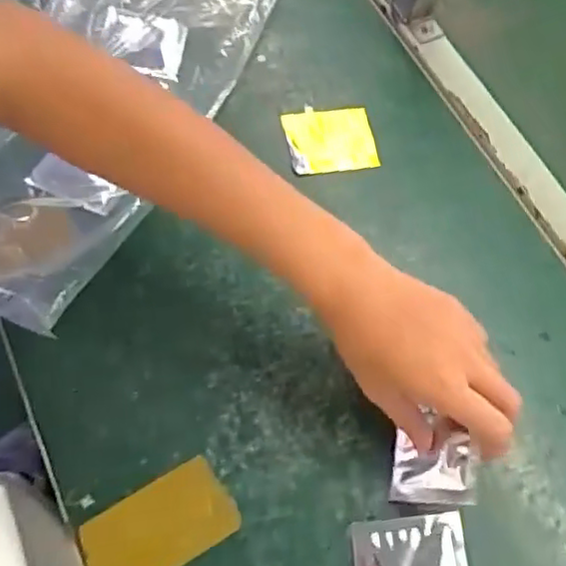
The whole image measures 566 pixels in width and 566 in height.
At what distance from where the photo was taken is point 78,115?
0.36m

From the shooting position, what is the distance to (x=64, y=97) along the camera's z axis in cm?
35.8

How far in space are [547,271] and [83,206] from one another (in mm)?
364

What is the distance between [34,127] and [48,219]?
0.370ft

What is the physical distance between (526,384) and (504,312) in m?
0.06

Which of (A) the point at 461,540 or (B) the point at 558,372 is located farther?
(B) the point at 558,372

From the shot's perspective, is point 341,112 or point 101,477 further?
point 341,112

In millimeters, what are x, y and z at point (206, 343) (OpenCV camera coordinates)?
(-52, 40, 463)

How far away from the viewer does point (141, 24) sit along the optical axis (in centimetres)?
54.4

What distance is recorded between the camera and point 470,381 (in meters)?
0.38

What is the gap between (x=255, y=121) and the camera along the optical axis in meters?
0.53

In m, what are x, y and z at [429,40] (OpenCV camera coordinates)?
(0.141, -0.235, 0.581)

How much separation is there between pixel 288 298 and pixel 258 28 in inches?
10.14

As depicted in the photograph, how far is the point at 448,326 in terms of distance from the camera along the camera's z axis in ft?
1.27

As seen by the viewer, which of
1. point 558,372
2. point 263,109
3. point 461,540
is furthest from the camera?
point 263,109

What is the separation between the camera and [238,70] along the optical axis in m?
0.55

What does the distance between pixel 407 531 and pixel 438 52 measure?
0.41 meters

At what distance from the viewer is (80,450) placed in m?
0.43

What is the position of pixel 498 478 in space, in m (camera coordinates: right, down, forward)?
(0.147, 0.131, 0.444)

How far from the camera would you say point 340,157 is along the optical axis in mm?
522

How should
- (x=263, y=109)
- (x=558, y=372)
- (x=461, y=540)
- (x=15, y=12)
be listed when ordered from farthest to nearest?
(x=263, y=109) → (x=558, y=372) → (x=461, y=540) → (x=15, y=12)

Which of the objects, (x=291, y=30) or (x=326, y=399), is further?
(x=291, y=30)

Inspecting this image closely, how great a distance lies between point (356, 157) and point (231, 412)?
22.5 centimetres
